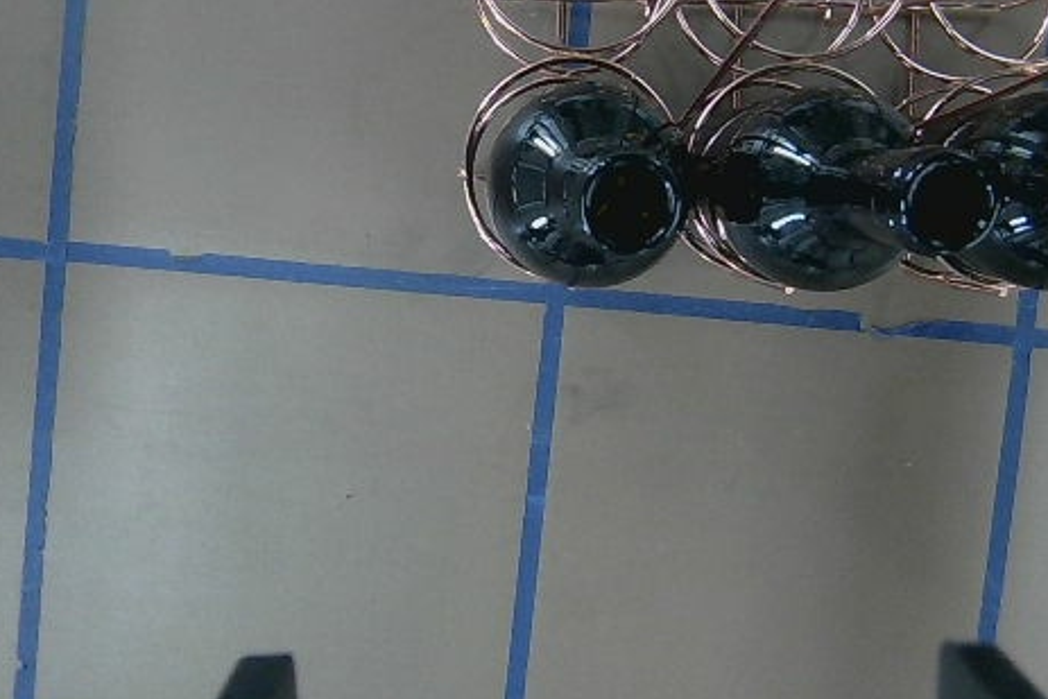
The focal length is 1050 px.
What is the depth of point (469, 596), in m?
0.525
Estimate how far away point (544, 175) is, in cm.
33.4
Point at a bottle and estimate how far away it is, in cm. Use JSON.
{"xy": [815, 184], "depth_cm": 33.4}
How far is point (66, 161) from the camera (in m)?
0.506
